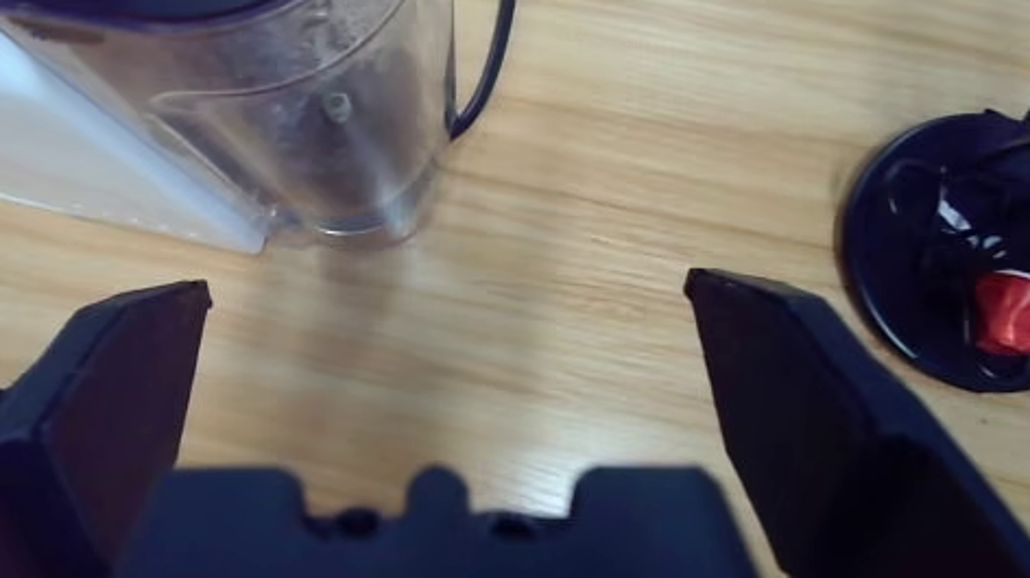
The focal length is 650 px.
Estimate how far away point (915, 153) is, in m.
0.26
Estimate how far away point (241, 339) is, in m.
0.27
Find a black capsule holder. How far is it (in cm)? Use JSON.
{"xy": [985, 254], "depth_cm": 23.7}
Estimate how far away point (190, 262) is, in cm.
27.6
